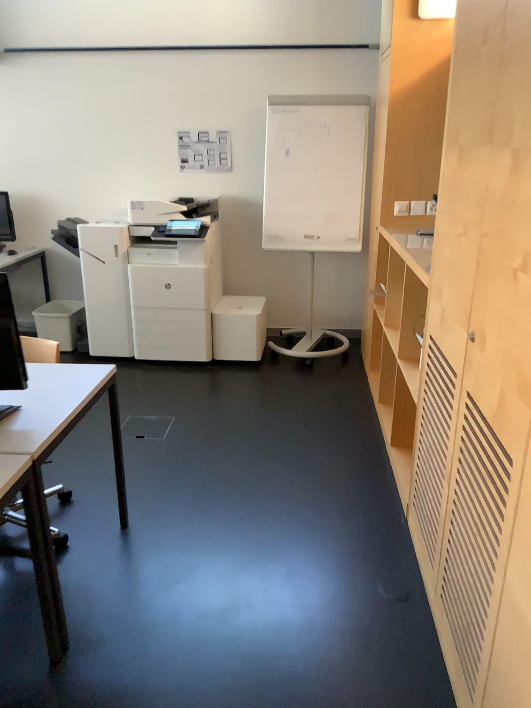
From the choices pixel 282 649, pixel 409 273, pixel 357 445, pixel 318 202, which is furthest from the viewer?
pixel 318 202

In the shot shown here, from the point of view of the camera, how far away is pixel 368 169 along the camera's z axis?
13.7 ft

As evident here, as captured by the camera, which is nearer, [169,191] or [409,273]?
[409,273]

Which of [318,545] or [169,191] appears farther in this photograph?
[169,191]

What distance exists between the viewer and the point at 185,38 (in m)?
4.32

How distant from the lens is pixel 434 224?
2.14 metres

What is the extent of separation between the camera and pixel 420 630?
1974mm

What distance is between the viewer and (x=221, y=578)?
2.21m

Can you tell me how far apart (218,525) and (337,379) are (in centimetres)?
184

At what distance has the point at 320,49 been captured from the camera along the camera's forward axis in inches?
168

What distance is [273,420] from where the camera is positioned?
347 cm

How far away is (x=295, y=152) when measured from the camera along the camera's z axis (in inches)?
165

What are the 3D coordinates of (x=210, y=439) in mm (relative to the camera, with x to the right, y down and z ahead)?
(-297, 513, 3242)

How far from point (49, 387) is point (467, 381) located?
1387mm

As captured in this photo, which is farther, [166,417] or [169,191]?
[169,191]

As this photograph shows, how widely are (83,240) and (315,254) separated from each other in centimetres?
170

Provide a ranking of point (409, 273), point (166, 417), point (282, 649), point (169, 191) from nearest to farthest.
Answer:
point (282, 649) → point (409, 273) → point (166, 417) → point (169, 191)

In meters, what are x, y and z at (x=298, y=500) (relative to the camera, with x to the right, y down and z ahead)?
(0.16, 0.70, 2.69)

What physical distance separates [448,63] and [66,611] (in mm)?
2374

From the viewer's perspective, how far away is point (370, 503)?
8.74 feet

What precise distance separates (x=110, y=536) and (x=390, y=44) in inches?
125

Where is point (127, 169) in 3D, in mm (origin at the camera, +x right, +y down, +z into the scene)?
(-1081, -1399, 4656)

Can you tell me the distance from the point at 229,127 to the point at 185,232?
3.44 ft
